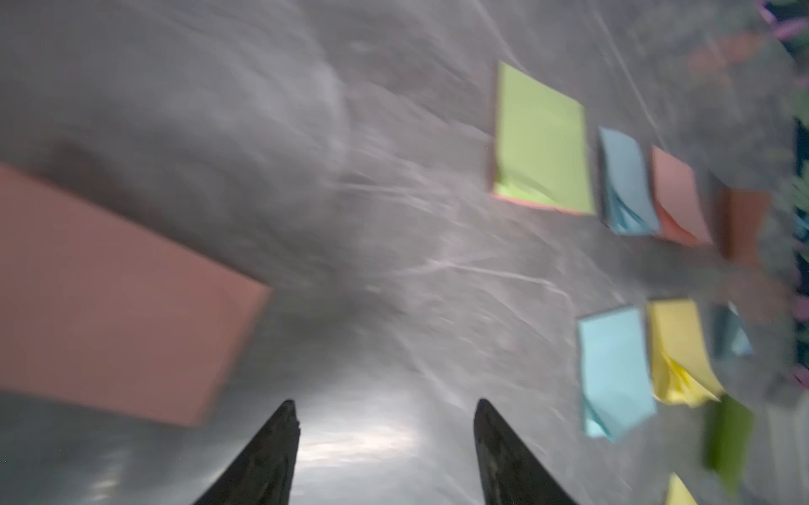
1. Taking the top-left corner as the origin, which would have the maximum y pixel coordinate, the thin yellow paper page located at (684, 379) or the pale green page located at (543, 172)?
the thin yellow paper page
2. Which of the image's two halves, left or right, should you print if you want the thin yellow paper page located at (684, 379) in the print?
right
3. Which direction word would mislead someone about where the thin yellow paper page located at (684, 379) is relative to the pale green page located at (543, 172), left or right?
left
